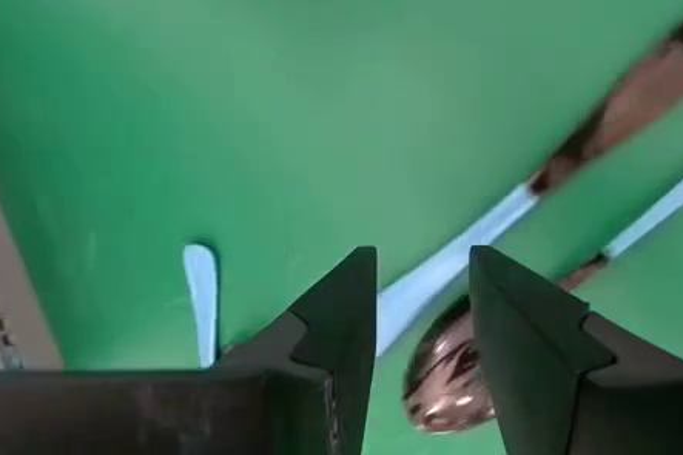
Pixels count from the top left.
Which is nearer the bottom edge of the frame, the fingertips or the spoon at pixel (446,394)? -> The spoon at pixel (446,394)
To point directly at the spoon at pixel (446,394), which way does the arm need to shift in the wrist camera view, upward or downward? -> down
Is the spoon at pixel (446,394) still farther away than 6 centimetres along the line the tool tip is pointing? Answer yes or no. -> No
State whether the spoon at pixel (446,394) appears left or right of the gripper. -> right
